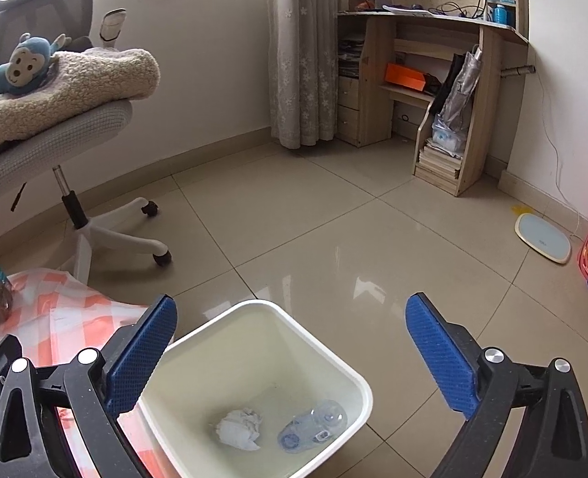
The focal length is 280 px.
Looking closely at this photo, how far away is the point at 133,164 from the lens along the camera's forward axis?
115.8 cm

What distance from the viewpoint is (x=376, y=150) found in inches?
54.67

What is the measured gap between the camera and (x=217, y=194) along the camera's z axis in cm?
111.4

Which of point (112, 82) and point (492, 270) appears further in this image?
point (492, 270)

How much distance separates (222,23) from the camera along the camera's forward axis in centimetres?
100.7

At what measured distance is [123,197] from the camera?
1152 millimetres

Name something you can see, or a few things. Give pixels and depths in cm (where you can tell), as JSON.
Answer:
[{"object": "crumpled tissue", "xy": [240, 428], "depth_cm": 40.3}, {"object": "flattened clear plastic bottle", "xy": [311, 426]}, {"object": "scale", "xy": [543, 236]}, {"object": "white trash bin", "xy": [339, 371], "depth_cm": 29.8}]

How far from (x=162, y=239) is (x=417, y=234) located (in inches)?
33.78

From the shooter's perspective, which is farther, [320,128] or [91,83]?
[320,128]

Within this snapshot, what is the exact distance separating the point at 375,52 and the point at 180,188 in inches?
44.98

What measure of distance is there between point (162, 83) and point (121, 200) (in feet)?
1.873

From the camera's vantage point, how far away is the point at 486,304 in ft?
2.061

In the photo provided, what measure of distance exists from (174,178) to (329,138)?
795mm

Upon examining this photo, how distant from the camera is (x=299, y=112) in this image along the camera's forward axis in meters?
1.215

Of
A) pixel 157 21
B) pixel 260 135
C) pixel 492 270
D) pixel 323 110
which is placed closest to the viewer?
pixel 492 270

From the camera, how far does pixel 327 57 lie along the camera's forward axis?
111.2 cm

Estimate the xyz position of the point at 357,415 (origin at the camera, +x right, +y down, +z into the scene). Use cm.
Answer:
(7.3, 20.5, 27.5)

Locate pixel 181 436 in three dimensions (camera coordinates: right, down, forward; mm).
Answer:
(-147, 266, 286)
